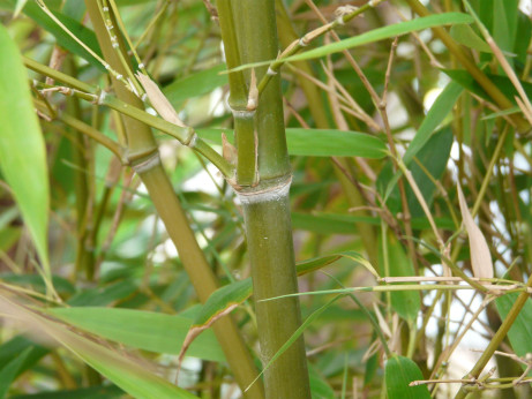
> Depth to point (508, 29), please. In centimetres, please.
66.4
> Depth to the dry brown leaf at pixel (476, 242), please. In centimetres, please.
55.1
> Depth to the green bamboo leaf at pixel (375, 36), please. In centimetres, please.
44.0
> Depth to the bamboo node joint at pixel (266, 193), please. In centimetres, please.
53.0
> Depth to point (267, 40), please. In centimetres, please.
51.4
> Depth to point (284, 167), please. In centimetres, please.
52.9
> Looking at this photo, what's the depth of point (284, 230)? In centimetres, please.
53.8
